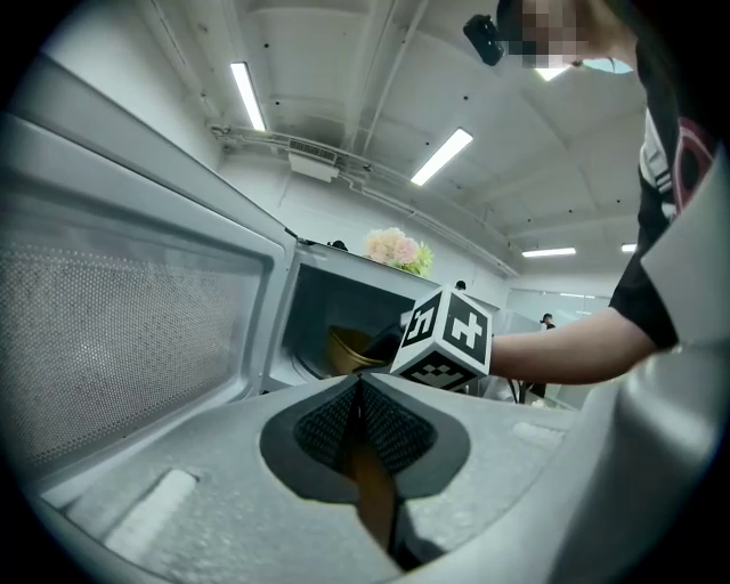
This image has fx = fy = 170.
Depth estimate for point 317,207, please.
Around 3.37 meters.
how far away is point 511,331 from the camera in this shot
It's 0.22 meters away.
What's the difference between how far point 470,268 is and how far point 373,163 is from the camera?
1.55 meters behind.
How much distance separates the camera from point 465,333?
About 0.13 meters.
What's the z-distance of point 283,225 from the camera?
Maybe 0.17 meters.
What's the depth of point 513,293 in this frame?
4.13 meters from the camera.
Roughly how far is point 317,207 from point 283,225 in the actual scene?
I'd say 3.72 meters.
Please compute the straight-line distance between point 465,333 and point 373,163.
roughly 3.24 meters
